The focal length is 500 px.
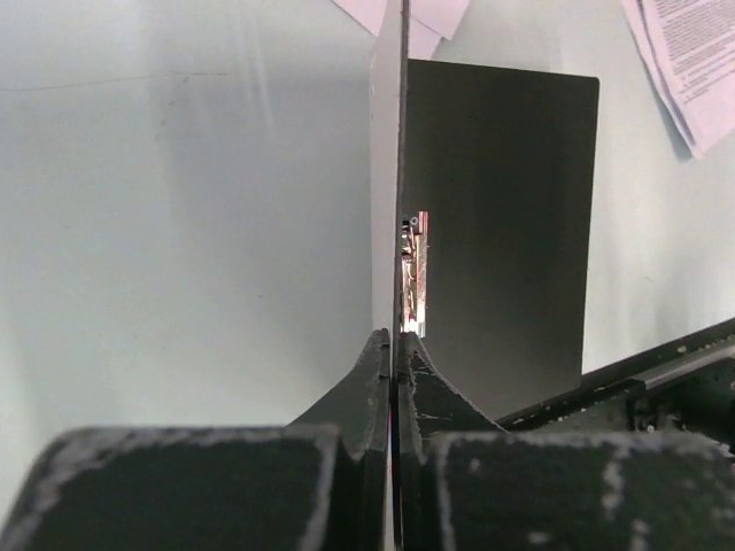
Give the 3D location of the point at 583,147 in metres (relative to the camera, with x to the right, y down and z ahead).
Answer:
(0.216, -0.128, 0.477)

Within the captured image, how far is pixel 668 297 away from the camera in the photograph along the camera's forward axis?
0.556 metres

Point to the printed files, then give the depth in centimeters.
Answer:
(710, 57), 56.4 centimeters

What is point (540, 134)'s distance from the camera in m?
0.451

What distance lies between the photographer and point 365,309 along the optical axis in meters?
0.408

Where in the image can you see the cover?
(388,171)

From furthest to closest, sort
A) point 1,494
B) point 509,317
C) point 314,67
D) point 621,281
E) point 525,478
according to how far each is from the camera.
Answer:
point 621,281
point 509,317
point 314,67
point 1,494
point 525,478

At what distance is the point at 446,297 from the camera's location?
16.51 inches

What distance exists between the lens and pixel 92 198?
33.0 centimetres

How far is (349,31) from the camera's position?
391 millimetres

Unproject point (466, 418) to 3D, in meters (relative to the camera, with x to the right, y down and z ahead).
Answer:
(0.016, 0.024, 0.080)

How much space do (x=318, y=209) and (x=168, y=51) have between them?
0.147 m

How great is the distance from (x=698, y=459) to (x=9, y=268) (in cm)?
37.2

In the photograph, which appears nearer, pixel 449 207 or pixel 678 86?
pixel 449 207

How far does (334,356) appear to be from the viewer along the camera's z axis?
15.74 inches

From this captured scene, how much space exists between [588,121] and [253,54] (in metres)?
0.324

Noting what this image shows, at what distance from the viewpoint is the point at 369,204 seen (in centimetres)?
40.4

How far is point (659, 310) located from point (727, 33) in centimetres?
35.6

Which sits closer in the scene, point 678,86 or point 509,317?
point 509,317
